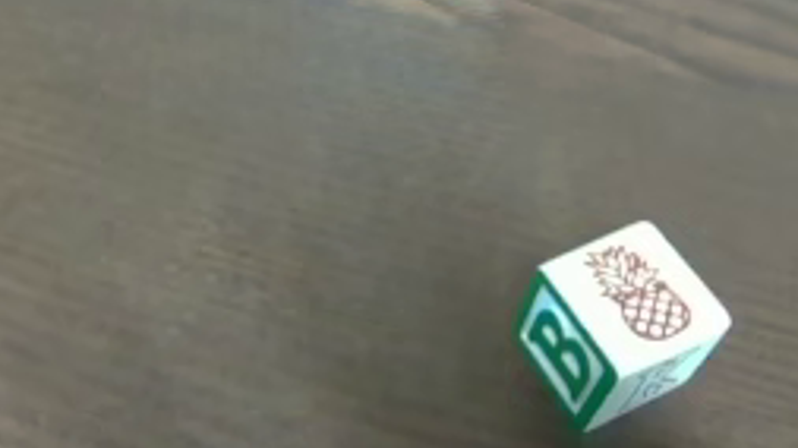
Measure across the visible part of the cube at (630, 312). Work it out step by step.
True size ≈ 3.9 cm
Edge pixels: (541, 370), (693, 272)
Size in the image = √((693 − 541)² + (370 − 272)²) = 181 px
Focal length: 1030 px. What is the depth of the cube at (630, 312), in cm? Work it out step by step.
Depth = focal length × true size ÷ size in the image = 1030 × 3.9 ÷ 181 = 22.2 cm
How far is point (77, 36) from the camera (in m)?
0.29
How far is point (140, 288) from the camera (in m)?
0.24
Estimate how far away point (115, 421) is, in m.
0.22
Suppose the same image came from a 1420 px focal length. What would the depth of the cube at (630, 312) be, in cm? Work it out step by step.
Depth = focal length × true size ÷ size in the image = 1420 × 3.9 ÷ 181 = 30.6 cm
